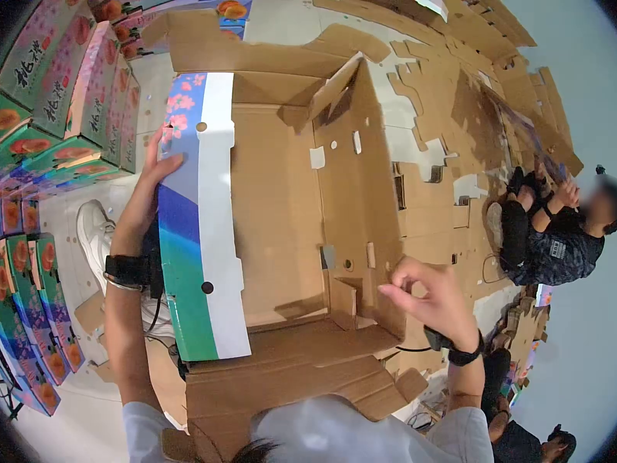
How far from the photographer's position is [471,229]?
0.802 m

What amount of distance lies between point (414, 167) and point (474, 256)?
527mm

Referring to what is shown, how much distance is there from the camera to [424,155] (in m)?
0.723

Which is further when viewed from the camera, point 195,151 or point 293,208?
point 293,208

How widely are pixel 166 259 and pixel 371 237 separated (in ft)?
0.936

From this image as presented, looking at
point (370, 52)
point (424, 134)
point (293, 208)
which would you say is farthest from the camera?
point (424, 134)

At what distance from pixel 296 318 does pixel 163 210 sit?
0.260 m

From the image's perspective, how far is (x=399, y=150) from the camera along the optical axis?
0.675m

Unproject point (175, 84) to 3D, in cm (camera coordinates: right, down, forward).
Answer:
(-18.9, -20.6, 24.6)

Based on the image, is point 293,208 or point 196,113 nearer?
point 196,113

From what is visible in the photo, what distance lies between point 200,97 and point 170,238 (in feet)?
0.620

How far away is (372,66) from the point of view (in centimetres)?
64.2

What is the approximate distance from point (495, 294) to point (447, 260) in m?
0.707

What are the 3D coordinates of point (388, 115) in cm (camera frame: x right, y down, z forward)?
(25.5, -37.2, 66.6)

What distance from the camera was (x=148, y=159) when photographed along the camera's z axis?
24.0 centimetres

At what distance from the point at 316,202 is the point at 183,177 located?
0.731 ft

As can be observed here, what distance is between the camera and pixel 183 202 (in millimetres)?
251

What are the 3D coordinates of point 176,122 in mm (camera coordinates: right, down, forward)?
(-171, -139, 246)

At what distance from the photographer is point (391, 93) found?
66.7 centimetres

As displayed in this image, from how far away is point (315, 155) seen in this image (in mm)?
404

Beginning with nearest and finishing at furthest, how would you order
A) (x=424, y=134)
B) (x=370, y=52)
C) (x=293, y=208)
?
1. (x=370, y=52)
2. (x=293, y=208)
3. (x=424, y=134)

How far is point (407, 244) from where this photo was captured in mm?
666

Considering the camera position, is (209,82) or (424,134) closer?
(209,82)
